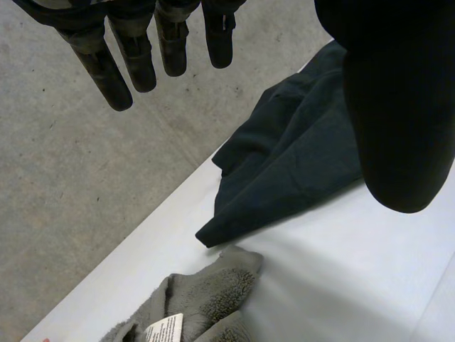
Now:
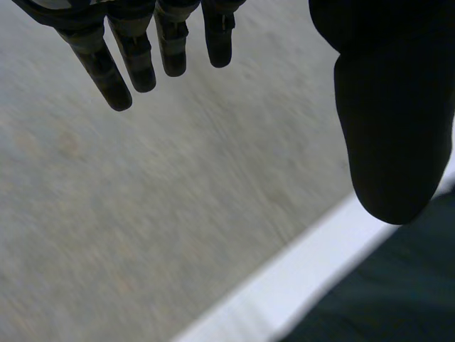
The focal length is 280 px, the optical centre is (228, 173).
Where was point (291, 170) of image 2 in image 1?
[188, 98]
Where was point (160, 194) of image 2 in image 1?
[58, 130]
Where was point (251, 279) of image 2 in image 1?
[165, 200]
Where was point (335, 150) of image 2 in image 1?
[228, 78]
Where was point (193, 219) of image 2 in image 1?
[98, 151]
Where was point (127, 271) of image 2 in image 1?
[37, 207]
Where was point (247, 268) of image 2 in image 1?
[160, 192]
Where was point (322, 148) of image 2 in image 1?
[216, 76]
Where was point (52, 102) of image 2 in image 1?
out of view
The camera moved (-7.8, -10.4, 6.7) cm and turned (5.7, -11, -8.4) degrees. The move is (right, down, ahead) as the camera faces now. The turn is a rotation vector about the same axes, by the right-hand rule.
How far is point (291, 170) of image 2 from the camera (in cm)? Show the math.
Same point in image 1: (188, 98)
Lens distortion: small
With the camera's turn undone = (188, 98) rotated by (-5.7, 11, 8.4) degrees = (251, 126)
Disparity in y = 126 - 170 = -44 px
Pixels from centre = 126 - 173 = -47 px
Depth = (focal length · move down - pixels from centre · move ahead) / disparity = (280 · (-10.4) - (-47) · 6.7) / (-44) = (-2912 - (-314.9)) / (-44) = -2597.1 / (-44) = 59.0 cm
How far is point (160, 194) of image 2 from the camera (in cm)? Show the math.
Same point in image 1: (58, 130)
Lens distortion: small
With the camera's turn undone = (58, 130) rotated by (-5.7, 11, 8.4) degrees = (131, 142)
Disparity in y = 142 - 194 = -52 px
Pixels from centre = 142 - 173 = -31 px
Depth = (focal length · move down - pixels from centre · move ahead) / disparity = (280 · (-10.4) - (-31) · 6.7) / (-52) = (-2912 - (-207.7)) / (-52) = -2704.3 / (-52) = 52.0 cm
